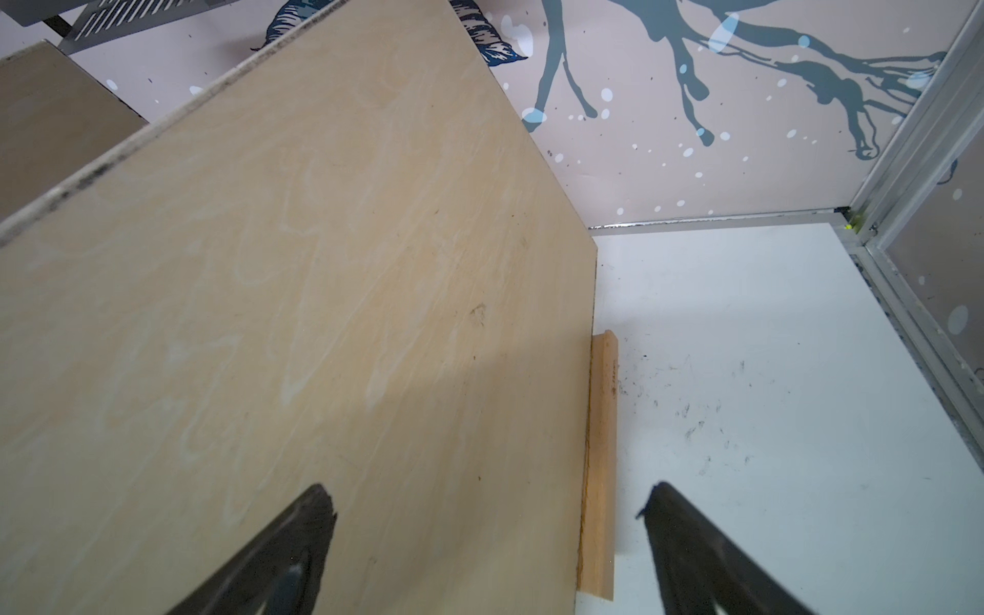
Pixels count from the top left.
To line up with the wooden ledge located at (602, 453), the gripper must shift right.
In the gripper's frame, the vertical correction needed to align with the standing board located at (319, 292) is 3.1 centimeters up.
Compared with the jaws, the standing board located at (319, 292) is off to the left.
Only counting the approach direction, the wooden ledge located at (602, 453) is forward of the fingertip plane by 13.0 centimeters.
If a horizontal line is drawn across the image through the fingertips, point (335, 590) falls below it.
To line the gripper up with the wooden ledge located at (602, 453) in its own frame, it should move 8.7 centimeters right and 13.0 centimeters down.
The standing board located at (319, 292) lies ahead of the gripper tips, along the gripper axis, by 5.9 centimeters.
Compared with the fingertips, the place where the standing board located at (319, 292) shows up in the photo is higher.
